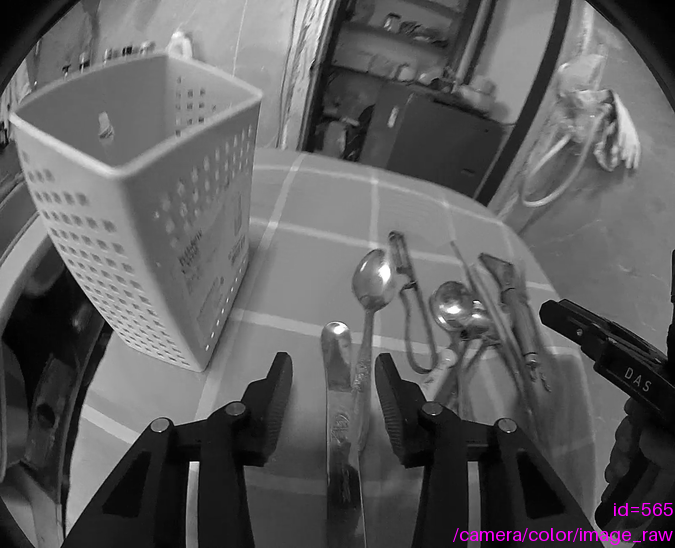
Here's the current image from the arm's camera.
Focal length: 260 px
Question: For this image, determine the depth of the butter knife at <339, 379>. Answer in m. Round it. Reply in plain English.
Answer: Somewhere near 0.16 m.

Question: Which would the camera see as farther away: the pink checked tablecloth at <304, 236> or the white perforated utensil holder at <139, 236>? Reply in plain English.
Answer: The pink checked tablecloth is farther.

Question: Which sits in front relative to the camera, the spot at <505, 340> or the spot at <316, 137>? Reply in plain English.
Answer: The spot at <505, 340> is nearer.

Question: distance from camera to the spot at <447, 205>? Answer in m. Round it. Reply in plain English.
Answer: About 0.31 m.

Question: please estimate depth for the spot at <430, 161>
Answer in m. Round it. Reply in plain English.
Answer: Estimated at 0.96 m.

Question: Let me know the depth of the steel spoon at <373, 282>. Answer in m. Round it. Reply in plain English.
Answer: 0.20 m or so.

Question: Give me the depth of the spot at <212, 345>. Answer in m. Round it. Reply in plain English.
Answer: Maybe 0.15 m.

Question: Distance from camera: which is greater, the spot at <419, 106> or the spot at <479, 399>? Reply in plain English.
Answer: My answer is the spot at <419, 106>.

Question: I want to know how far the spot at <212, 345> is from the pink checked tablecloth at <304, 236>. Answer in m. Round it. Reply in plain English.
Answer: Best guess: 0.13 m.

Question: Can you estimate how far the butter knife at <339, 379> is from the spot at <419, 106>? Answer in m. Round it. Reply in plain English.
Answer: That's roughly 1.04 m.

